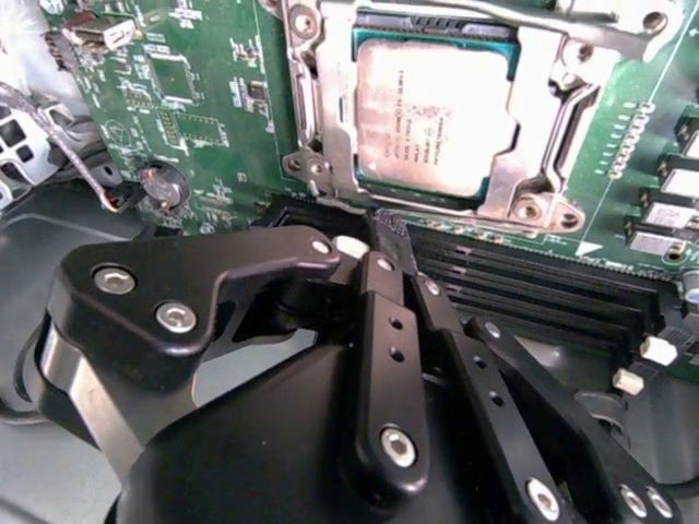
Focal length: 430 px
Prompt: What's the camera-distance offset of the green circuit board at (198, 121) beyond pixel (236, 402)?
Response: about 0.097 m

Prompt: Which one is more in the foreground, the cpu at (437, 121) or the motherboard at (209, 98)?
Response: the cpu

Prompt: 0.08 m — is pixel (284, 23) closer than that to the camera?
Response: no

